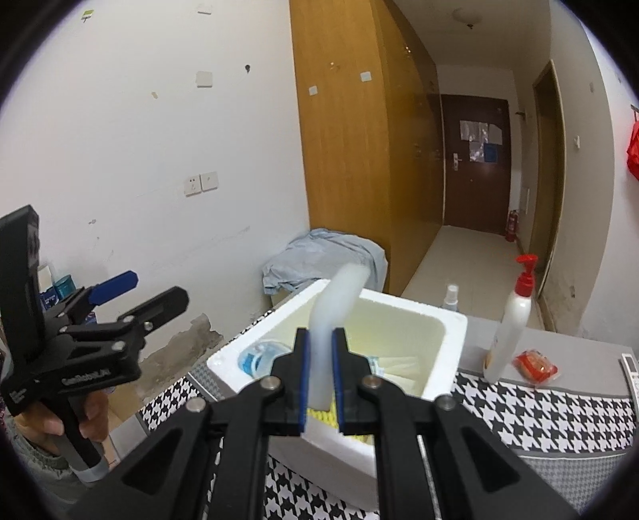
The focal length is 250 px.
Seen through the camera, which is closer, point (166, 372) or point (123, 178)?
point (123, 178)

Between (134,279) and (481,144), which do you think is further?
(481,144)

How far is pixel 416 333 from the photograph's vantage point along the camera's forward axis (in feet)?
0.767

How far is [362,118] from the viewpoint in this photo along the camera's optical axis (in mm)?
1158

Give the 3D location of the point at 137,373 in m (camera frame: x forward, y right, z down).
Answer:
(0.085, -0.087, 0.048)

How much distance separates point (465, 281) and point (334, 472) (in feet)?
7.440

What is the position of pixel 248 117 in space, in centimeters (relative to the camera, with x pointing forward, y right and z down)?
(107.3, -38.0, -81.8)

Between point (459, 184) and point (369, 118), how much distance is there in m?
2.654

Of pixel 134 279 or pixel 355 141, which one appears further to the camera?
pixel 355 141

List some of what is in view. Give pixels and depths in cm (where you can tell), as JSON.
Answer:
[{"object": "foam box", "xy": [447, 340], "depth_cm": 18.3}, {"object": "grey table", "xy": [579, 352]}, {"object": "red packet", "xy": [535, 362]}, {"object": "foam tube", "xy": [336, 312]}, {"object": "small spray bottle", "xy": [451, 298], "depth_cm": 31.8}, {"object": "face mask", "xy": [256, 356], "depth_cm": 19.0}]

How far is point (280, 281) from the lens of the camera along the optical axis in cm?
129.4

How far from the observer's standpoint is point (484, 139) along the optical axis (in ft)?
8.216

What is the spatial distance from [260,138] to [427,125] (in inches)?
69.50

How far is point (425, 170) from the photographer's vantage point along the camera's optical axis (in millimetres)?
2013

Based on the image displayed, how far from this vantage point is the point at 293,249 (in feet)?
4.897

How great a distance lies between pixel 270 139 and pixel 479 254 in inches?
99.09

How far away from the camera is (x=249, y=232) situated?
1279 mm

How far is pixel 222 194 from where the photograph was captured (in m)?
1.085
